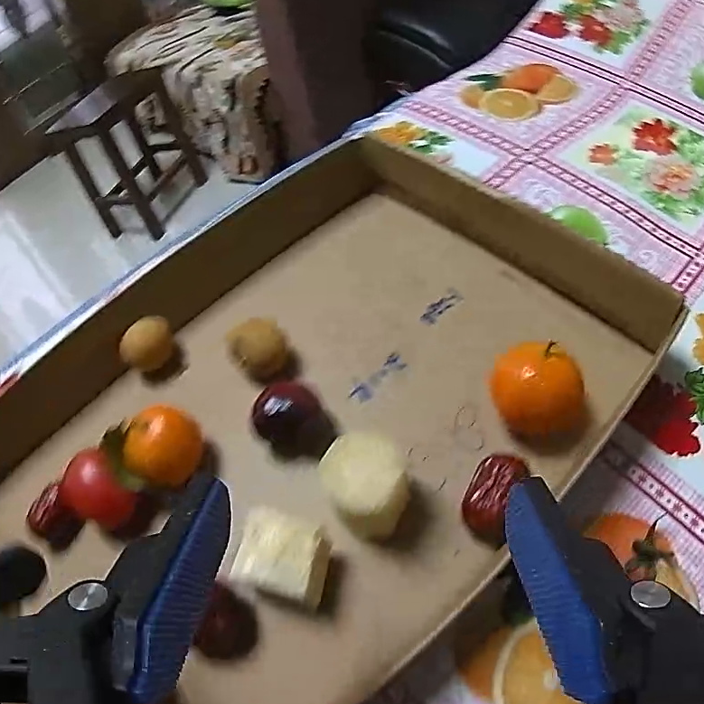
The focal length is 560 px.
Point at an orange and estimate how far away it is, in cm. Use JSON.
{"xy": [538, 390], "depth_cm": 19.5}
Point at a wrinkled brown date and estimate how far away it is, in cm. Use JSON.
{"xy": [483, 509], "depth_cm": 18.3}
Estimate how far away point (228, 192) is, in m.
1.81
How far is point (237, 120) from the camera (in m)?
1.57
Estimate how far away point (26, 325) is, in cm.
167.1
